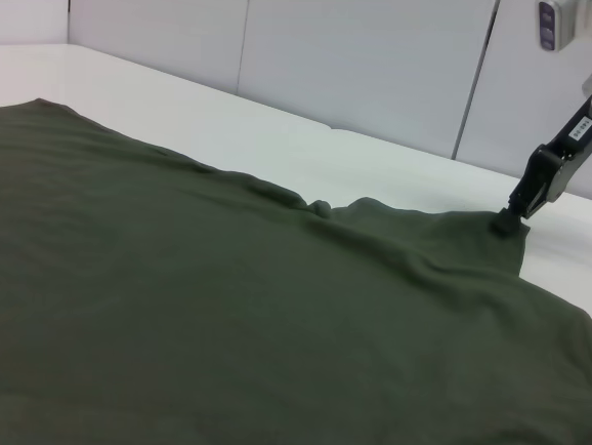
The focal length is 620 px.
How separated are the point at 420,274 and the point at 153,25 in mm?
801

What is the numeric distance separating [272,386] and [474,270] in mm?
236

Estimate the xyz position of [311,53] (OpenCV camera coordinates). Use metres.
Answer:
(0.024, -0.261, 0.965)

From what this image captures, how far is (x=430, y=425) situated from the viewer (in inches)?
13.43

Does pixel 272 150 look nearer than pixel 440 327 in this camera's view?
No

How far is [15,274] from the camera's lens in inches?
16.10

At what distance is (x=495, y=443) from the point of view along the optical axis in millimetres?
336

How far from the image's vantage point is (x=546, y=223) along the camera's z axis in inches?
27.49

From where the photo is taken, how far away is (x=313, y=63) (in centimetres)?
96.7

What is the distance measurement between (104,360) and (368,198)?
37.5cm

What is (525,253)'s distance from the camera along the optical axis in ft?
1.969

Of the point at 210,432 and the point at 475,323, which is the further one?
the point at 475,323

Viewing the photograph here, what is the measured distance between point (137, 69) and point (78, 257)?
729 millimetres

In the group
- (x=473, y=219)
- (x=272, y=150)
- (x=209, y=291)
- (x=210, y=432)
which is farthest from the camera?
(x=272, y=150)

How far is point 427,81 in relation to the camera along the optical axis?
0.886 metres

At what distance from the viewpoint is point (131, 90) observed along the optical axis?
0.948 metres

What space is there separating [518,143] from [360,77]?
0.246 m

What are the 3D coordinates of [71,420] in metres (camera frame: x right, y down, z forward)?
(-0.107, 0.094, 0.297)

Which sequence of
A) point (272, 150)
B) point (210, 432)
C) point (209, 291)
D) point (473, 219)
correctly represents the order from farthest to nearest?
point (272, 150), point (473, 219), point (209, 291), point (210, 432)

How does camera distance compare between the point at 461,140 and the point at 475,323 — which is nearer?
the point at 475,323

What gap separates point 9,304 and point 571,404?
341mm

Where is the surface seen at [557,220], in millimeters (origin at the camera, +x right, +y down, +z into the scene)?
(291, -2, 708)

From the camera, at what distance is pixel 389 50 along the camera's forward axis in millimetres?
901
